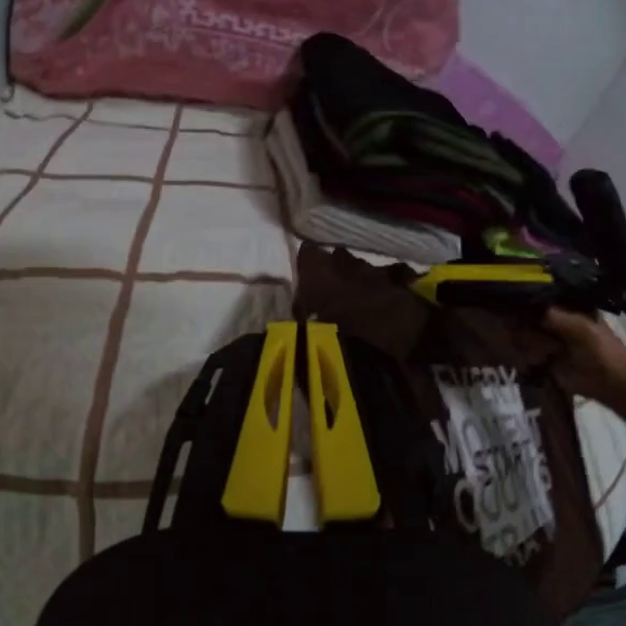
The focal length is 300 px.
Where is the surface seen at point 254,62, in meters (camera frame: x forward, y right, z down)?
(0.476, -0.103, -0.494)

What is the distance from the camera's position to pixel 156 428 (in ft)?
0.689

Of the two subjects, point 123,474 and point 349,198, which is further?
point 349,198

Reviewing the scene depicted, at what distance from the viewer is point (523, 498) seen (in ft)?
0.976

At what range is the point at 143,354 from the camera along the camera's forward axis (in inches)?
9.58

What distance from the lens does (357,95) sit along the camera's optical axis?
338mm

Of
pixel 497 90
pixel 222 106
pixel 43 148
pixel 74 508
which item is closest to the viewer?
pixel 74 508

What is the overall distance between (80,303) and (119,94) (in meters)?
0.540

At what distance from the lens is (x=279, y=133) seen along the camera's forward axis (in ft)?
1.676

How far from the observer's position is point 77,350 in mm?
217

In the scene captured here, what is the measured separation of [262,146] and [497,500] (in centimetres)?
71.8

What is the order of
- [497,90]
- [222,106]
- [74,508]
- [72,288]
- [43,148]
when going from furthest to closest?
[497,90]
[222,106]
[43,148]
[72,288]
[74,508]

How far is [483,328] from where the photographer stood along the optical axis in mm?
476

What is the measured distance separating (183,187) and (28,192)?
0.237m

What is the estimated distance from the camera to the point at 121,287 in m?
0.274

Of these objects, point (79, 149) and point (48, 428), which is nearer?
point (48, 428)

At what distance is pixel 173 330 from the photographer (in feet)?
0.887

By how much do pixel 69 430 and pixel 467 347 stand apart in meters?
0.491

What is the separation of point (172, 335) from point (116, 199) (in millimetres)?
239

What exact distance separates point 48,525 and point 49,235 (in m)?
0.314

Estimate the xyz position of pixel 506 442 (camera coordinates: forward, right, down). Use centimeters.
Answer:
(34.0, 26.2, 16.7)

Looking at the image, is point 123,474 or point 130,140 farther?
point 130,140

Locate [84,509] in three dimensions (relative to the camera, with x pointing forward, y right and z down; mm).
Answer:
(150, -161, 139)
